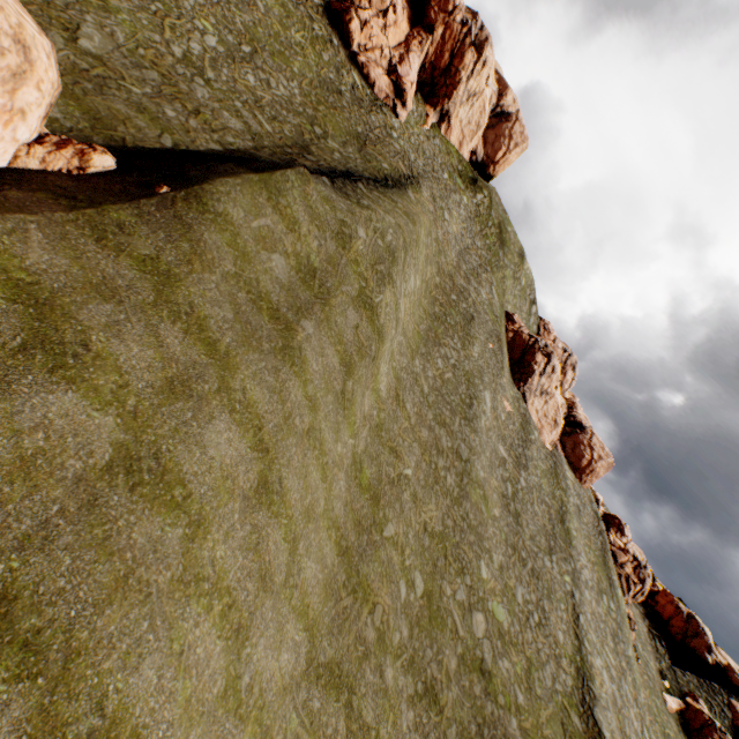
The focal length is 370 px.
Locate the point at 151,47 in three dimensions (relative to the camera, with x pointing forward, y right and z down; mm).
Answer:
(21141, -12453, -18399)

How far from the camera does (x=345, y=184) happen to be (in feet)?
75.0

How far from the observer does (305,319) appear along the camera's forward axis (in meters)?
15.2

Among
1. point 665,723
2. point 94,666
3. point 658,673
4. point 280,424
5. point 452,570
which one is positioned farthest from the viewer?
point 658,673

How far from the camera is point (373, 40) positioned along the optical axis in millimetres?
39344

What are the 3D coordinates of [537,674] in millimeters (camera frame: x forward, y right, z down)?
(23406, 10643, 19347)

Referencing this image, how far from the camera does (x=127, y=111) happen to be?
57.5ft

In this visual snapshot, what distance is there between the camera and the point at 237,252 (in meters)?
13.5

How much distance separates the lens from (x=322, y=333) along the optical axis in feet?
52.9

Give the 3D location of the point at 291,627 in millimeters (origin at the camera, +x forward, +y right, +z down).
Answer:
(12250, -2584, 8556)

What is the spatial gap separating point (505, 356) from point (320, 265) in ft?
109

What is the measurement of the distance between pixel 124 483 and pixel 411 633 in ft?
51.8

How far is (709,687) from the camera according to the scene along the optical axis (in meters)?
45.3

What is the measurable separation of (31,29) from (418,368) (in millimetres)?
22948

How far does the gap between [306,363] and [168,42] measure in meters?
23.0

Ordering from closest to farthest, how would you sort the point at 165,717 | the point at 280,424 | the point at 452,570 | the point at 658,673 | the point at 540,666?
1. the point at 165,717
2. the point at 280,424
3. the point at 452,570
4. the point at 540,666
5. the point at 658,673

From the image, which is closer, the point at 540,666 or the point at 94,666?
the point at 94,666

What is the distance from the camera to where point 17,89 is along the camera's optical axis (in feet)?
33.7

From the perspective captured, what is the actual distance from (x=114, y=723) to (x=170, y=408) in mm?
6225

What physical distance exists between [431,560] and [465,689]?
6072mm

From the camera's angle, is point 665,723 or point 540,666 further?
point 665,723

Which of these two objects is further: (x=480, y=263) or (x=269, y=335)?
(x=480, y=263)

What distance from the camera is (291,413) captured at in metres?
13.3
